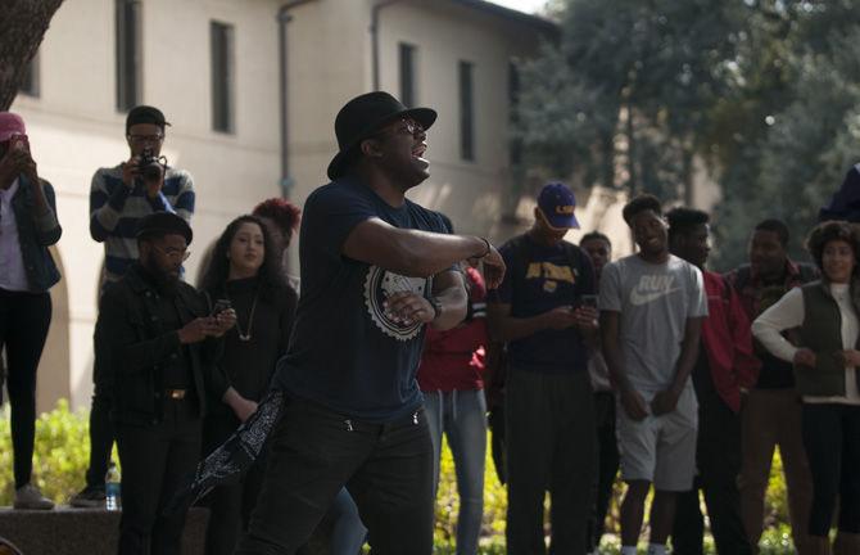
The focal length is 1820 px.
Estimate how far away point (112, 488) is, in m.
10.04
